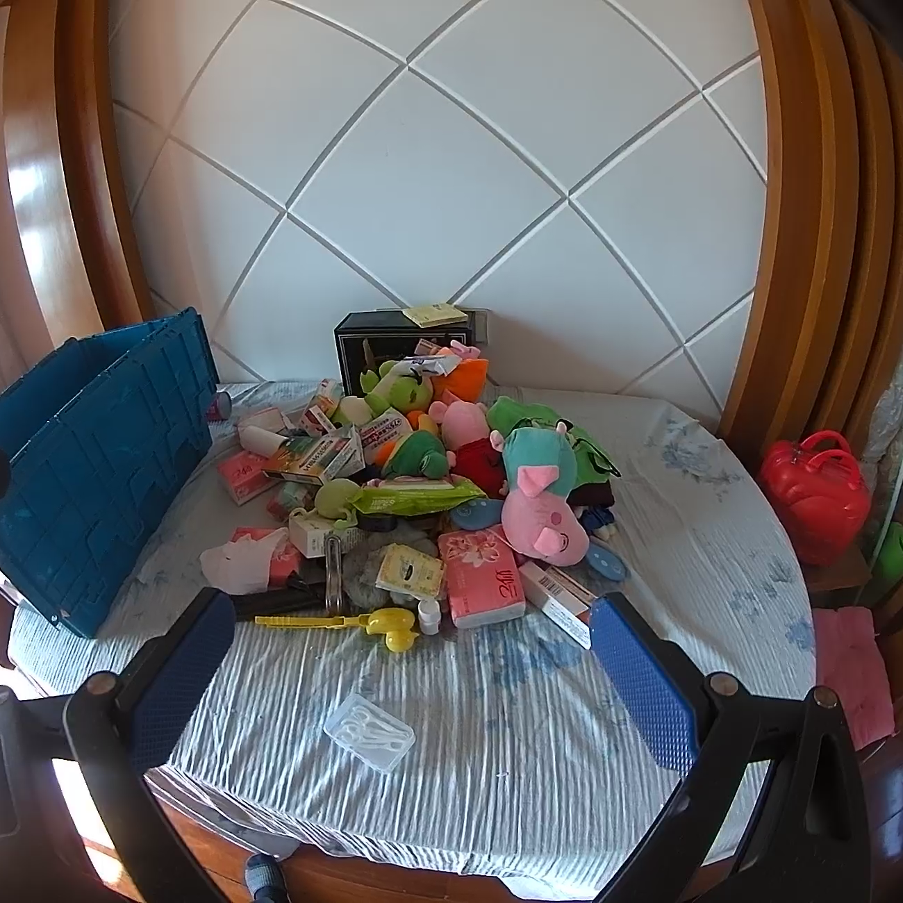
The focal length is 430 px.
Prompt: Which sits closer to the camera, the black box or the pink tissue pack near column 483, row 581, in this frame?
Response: pink tissue pack

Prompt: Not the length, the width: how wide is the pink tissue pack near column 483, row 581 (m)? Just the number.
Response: 0.087

